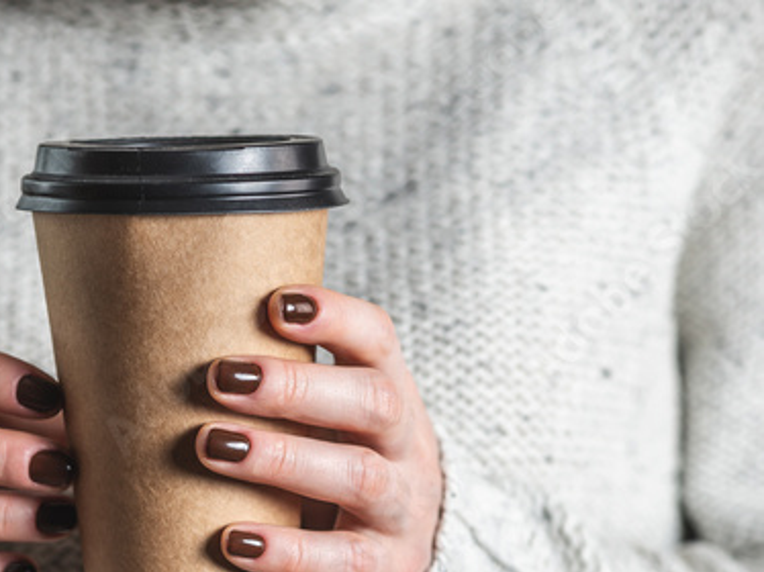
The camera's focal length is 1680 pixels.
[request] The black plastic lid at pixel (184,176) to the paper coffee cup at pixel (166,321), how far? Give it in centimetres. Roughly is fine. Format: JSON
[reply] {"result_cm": 4}
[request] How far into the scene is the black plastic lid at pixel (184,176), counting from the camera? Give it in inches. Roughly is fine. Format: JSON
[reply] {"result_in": 18}
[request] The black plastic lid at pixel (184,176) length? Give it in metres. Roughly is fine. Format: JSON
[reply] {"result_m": 0.08}
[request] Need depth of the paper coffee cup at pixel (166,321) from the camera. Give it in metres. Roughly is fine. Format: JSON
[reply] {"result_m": 0.46}
